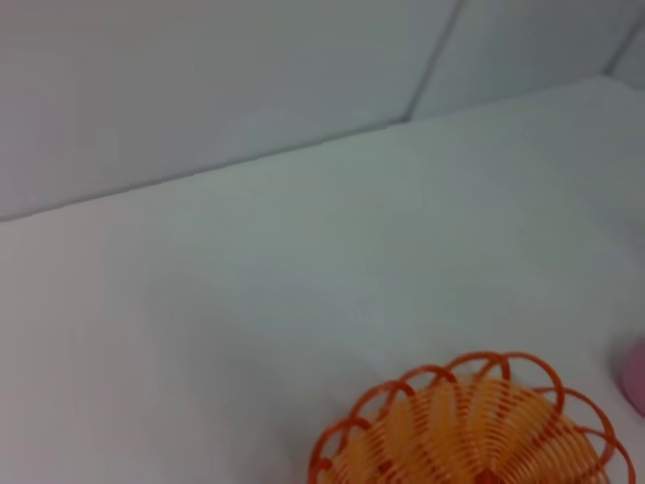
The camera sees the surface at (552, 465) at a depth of 12.0 in.
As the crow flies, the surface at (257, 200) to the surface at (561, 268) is 9.0 in.
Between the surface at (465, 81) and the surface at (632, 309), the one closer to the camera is the surface at (632, 309).
